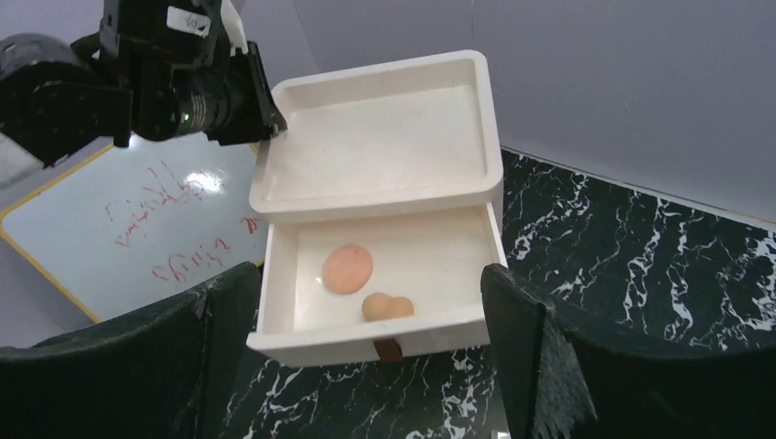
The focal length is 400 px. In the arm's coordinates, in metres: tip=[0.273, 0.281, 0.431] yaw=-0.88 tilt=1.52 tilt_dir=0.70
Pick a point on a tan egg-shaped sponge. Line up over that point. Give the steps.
Tan egg-shaped sponge: pixel (386, 306)
Going straight down, the gripper lands: below the image
Error right in the image ≈ -0.046 m
Error up in the image ≈ 0.096 m
Image right, in the arm's axes = (cos(yaw), sin(yaw)) = (cos(-0.88), sin(-0.88)) = (0.637, -0.771)
Image up, in the arm's axes = (-sin(yaw), cos(yaw)) = (0.771, 0.637)
Move = error right × image right + error up × image up = -0.046 × (0.637, -0.771) + 0.096 × (0.771, 0.637) = (0.045, 0.097) m
Target = tip + move = (0.273, 0.281) + (0.045, 0.097) = (0.318, 0.378) m
Length of the move = √(0.045² + 0.097²) = 0.107 m
Lined up already (within 0.02 m)? 0.107 ≥ 0.02, so no
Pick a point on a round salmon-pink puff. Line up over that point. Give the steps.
Round salmon-pink puff: pixel (348, 267)
Going straight down, the gripper lands: below the image
Error right in the image ≈ -0.094 m
Error up in the image ≈ 0.158 m
Image right, in the arm's axes = (cos(yaw), sin(yaw)) = (cos(-0.88), sin(-0.88)) = (0.637, -0.771)
Image up, in the arm's axes = (-sin(yaw), cos(yaw)) = (0.771, 0.637)
Move = error right × image right + error up × image up = -0.094 × (0.637, -0.771) + 0.158 × (0.771, 0.637) = (0.062, 0.173) m
Target = tip + move = (0.273, 0.281) + (0.062, 0.173) = (0.335, 0.454) m
Length of the move = √(0.062² + 0.173²) = 0.184 m
Lined up already (within 0.02 m)? 0.184 ≥ 0.02, so no
